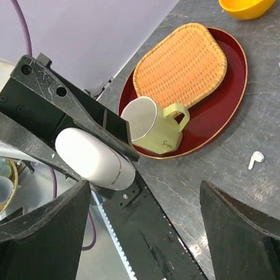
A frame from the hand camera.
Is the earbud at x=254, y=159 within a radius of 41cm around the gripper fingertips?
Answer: yes
